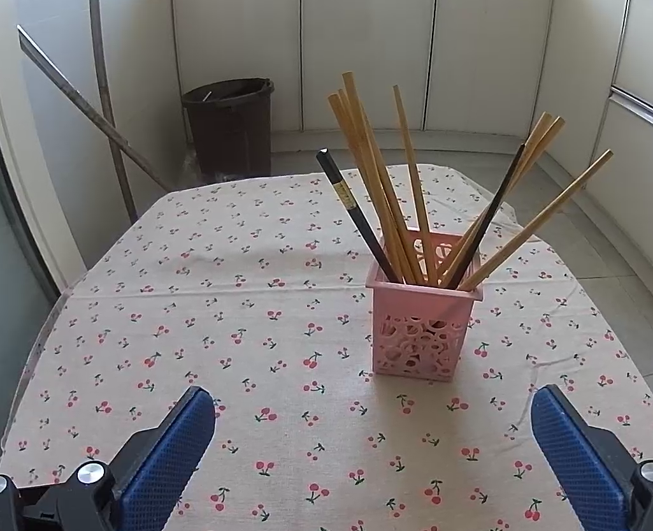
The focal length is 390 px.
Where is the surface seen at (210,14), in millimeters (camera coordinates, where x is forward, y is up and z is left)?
(984, 759, 375)

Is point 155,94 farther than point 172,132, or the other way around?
point 172,132

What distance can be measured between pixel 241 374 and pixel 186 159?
87.8cm

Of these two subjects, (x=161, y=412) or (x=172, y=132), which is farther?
(x=172, y=132)

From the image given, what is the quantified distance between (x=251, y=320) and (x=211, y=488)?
16.8cm

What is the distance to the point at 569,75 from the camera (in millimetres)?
930

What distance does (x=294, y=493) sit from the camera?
240 millimetres

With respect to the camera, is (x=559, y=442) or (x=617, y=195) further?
(x=617, y=195)

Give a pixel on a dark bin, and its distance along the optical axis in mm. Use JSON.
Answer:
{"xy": [229, 125], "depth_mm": 945}

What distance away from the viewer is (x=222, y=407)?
0.30 metres

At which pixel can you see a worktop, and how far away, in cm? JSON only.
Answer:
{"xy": [261, 313], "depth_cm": 38.1}

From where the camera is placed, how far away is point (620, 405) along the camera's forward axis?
26.2 cm

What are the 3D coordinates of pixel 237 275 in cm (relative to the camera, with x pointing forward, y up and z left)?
(42.4, -1.1, 9.8)

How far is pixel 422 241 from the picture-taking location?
30.7 centimetres

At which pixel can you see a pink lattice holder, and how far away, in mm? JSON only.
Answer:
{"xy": [422, 322], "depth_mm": 270}

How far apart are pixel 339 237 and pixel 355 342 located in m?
0.15

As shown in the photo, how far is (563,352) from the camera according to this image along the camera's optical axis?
1.045 feet

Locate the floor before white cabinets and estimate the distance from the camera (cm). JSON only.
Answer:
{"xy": [598, 251], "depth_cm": 86.4}

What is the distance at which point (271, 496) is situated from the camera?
23.9 centimetres

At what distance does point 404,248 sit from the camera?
0.977 feet

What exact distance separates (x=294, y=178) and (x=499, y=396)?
0.42m
